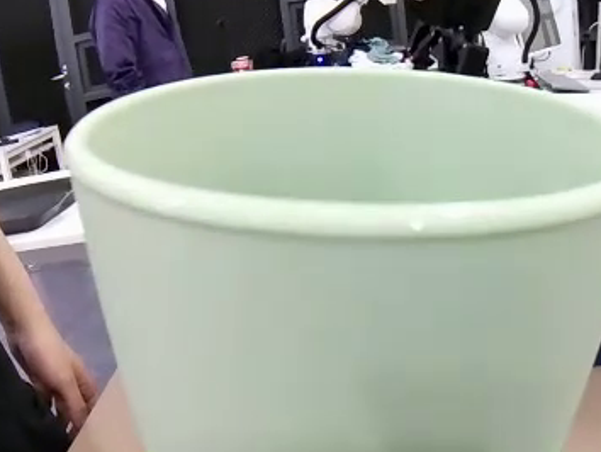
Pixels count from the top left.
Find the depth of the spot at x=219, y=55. Its depth is about 445.7 centimeters.
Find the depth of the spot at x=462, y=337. Its depth is about 6.1 centimeters.
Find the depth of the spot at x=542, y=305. Its depth is about 6.2 centimeters.
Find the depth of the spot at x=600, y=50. Its depth is about 388.3 centimeters.
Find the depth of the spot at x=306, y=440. Its depth is about 6.7 centimeters.
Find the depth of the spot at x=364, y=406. Its depth is about 6.4 centimeters.
